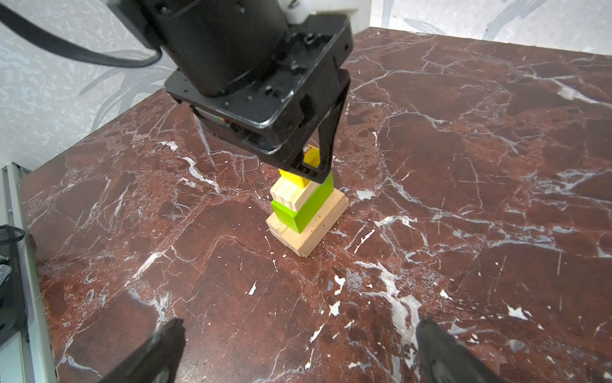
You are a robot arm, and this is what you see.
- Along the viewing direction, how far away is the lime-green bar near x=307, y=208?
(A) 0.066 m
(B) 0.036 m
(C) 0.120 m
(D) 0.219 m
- (D)
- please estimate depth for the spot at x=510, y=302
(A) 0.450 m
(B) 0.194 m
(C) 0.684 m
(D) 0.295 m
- (B)
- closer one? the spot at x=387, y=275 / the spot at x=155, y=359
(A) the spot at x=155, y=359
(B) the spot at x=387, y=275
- (A)
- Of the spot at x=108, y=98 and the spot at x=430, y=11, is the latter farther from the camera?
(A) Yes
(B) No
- (B)
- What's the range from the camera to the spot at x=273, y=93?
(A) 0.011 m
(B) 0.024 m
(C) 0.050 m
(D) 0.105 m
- (D)
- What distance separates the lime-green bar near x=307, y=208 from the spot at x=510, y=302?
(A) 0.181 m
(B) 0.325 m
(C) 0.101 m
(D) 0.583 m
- (A)
